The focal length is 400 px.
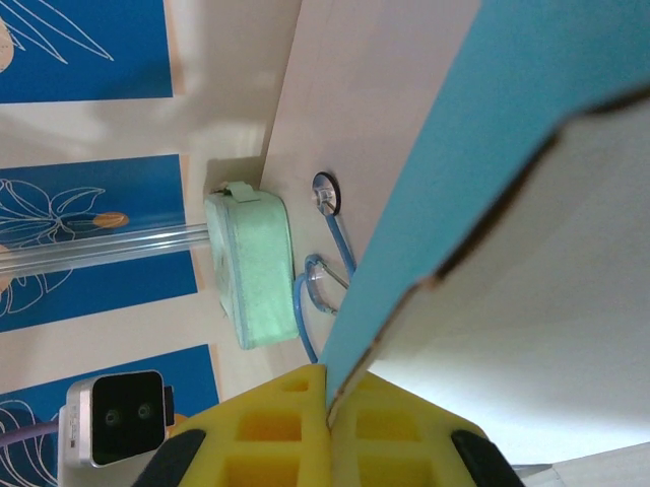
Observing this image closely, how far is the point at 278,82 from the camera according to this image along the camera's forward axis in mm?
546

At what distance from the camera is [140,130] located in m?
0.557

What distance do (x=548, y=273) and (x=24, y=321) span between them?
862 mm

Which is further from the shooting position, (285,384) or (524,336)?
(524,336)

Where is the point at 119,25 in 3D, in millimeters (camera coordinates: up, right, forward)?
(226, -212, 411)

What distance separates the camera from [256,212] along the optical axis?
21.87 inches

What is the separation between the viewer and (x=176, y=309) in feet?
2.652

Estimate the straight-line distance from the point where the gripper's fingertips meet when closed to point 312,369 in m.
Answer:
0.010

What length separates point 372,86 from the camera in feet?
0.970

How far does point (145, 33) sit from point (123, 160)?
234mm

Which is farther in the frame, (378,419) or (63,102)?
(63,102)

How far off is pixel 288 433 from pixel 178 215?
0.793m

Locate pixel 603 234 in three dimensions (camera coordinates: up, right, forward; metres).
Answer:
(0.004, 0.114, 0.161)

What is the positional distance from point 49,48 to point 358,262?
389mm

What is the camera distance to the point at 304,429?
0.215 ft

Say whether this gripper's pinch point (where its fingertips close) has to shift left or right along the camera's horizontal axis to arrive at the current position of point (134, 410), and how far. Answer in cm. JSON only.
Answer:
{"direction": "left", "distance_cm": 10.3}

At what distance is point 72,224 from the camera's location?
72.2cm

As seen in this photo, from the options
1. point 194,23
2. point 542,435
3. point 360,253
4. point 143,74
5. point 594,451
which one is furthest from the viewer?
point 143,74

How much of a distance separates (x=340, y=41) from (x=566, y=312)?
26.8cm

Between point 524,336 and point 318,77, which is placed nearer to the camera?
point 524,336

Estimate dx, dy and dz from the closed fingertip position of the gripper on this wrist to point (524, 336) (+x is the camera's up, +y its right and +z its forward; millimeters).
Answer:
(-13, 99, 103)

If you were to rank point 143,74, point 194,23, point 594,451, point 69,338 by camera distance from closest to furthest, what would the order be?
point 594,451, point 194,23, point 143,74, point 69,338

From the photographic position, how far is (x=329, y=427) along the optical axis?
6.5cm

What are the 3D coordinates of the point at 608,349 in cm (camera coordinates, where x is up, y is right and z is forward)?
(-4.5, 12.0, 16.6)

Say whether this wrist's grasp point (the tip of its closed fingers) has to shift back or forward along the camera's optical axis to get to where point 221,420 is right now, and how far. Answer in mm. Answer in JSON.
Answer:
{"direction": "back", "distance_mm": 27}

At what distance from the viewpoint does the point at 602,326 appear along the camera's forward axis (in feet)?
0.548

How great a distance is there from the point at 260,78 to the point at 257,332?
13.86 inches
